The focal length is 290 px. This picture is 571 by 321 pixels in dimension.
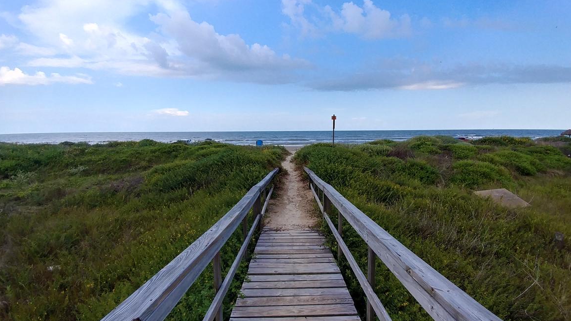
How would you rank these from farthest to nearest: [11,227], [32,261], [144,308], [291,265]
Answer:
1. [11,227]
2. [32,261]
3. [291,265]
4. [144,308]

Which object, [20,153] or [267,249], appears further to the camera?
[20,153]

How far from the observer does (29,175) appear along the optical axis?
13.9 metres

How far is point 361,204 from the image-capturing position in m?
6.08

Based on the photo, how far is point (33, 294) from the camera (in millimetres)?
4322

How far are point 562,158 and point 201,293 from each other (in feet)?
70.2

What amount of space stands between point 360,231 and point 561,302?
123 inches

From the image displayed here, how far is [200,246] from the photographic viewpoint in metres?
2.32

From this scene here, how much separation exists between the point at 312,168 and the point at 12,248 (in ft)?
25.3

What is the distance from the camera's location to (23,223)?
7.48 m

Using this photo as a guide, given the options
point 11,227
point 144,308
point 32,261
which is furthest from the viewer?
point 11,227

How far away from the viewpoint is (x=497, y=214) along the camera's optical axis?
686 centimetres

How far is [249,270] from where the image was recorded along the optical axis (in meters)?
4.00

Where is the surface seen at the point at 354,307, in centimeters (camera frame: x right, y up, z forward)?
(74, -156, 301)

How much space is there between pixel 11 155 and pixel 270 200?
16763 millimetres

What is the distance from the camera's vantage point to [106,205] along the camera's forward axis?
9128 mm

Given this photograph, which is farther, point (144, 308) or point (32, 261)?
point (32, 261)

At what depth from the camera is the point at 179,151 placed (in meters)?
18.6

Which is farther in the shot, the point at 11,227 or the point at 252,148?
the point at 252,148

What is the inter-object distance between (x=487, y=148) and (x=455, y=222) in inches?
648

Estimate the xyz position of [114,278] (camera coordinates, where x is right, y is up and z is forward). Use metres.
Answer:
(-2.64, -1.83, 4.54)

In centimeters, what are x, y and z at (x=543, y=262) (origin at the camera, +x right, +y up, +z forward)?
(472, -187, 504)

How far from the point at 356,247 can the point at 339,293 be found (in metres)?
1.34
